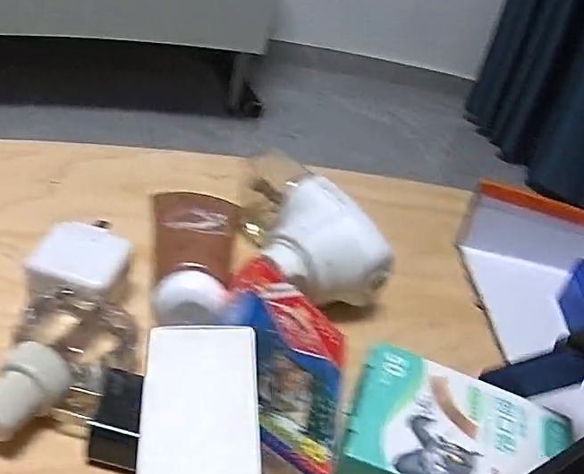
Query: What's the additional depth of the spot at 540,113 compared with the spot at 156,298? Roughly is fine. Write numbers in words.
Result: one hundred thirty-five centimetres
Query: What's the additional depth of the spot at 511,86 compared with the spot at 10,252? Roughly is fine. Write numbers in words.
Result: one hundred thirty-nine centimetres
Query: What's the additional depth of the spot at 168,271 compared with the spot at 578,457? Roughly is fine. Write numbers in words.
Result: eleven centimetres
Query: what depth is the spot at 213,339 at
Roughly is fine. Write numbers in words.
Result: fifteen centimetres
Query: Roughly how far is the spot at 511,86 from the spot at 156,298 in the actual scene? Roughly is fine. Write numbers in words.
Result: one hundred sixty-three centimetres
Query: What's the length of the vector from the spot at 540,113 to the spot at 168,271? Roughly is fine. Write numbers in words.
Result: one hundred fifty-five centimetres
